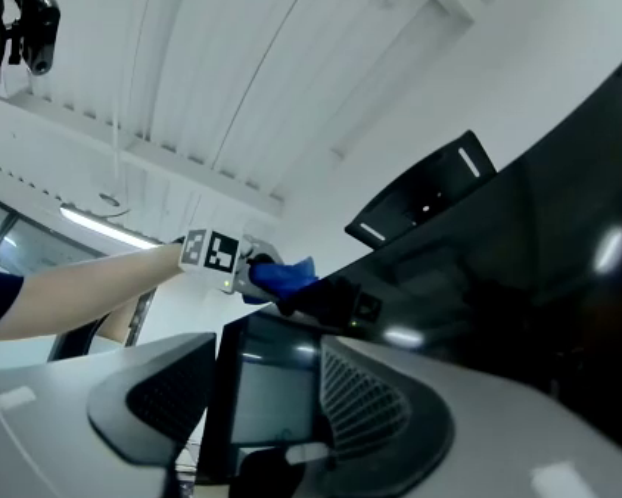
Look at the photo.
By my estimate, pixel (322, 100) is 115 centimeters from the camera.
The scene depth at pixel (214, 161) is 147 centimeters.
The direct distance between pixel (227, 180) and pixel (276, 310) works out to 143 centimeters.
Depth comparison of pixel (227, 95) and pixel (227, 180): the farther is pixel (227, 180).
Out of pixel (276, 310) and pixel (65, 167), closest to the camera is pixel (276, 310).
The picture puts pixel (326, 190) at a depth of 139 centimeters.
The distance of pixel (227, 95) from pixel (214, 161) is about 53 centimeters.
